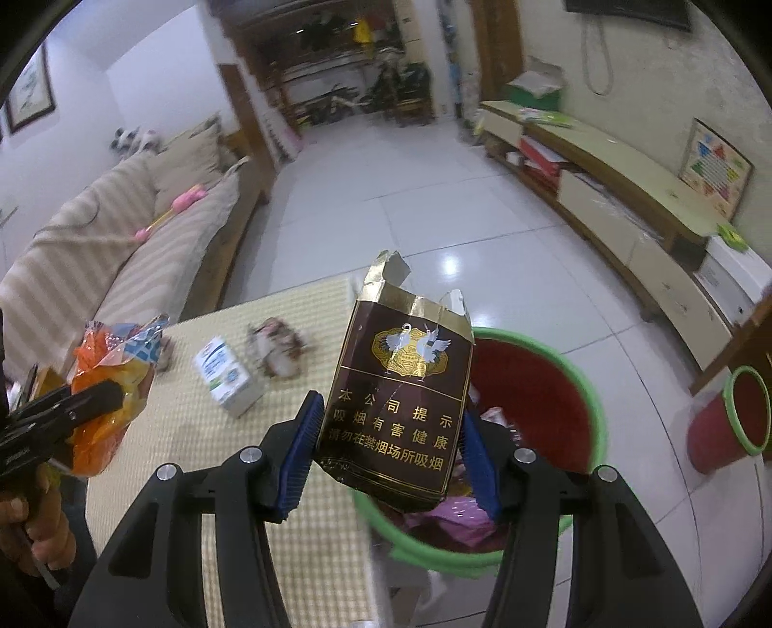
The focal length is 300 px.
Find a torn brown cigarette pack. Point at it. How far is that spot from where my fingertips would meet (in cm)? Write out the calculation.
Where the fingertips would meet: pixel (388, 407), depth ≈ 12.9 cm
Torn brown cigarette pack: pixel (401, 387), depth ≈ 10.2 cm
Forward = object depth − fingertip depth = 10.2 − 12.9 = -2.7 cm
Right of the fingertips ≈ 0.4 cm
Down from the fingertips ≈ -1.5 cm
Straight-line distance = √(forward² + right² + down²) = √((-2.7)² + 0.4² + (-1.5)²) = 3.1 cm
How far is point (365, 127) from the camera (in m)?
2.786
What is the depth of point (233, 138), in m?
1.436
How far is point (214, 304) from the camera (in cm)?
96.3
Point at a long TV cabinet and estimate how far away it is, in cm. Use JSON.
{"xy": [627, 203], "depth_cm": 70.0}
